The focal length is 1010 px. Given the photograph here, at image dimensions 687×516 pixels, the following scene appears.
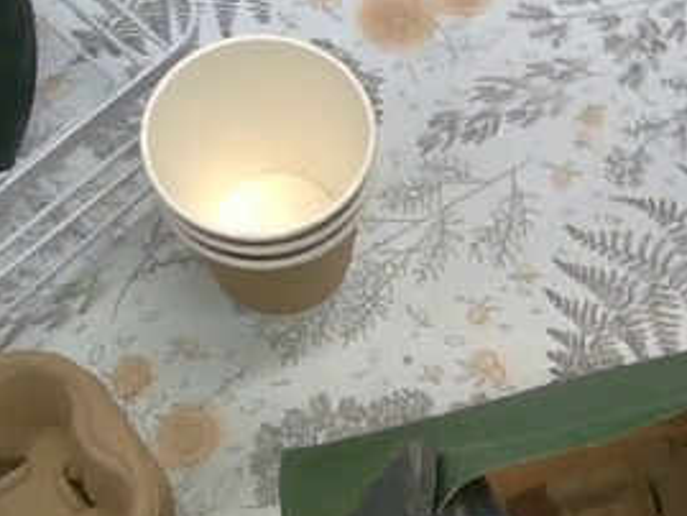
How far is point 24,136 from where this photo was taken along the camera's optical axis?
0.523 metres

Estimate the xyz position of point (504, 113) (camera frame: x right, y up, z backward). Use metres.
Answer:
(0.085, 0.075, -0.529)

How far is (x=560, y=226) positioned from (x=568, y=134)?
54 millimetres

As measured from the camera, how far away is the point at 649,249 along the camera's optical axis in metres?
0.495

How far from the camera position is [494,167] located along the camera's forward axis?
0.516m

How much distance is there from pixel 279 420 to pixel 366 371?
0.152 feet

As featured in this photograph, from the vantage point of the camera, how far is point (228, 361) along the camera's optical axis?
1.553 ft

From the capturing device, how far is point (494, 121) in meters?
0.527

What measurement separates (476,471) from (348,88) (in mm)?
291

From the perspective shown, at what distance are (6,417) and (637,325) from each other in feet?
0.940

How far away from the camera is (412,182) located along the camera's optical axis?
1.681ft

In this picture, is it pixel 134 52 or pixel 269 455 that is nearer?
pixel 269 455

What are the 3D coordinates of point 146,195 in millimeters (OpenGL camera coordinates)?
(-96, 30, -511)

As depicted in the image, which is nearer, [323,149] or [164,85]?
[164,85]

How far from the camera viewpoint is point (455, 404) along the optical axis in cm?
46.2

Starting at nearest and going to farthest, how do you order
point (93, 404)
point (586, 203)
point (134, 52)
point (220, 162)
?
1. point (93, 404)
2. point (220, 162)
3. point (586, 203)
4. point (134, 52)

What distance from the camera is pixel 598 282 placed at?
0.487 meters

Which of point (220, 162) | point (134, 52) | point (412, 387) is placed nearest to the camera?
point (220, 162)

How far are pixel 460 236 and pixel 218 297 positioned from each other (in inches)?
4.80

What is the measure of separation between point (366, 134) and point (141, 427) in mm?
174

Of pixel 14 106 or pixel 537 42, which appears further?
pixel 537 42

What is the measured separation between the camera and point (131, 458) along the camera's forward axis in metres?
0.378

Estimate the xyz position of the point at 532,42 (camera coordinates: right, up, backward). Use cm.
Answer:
(10.3, 11.6, -54.9)
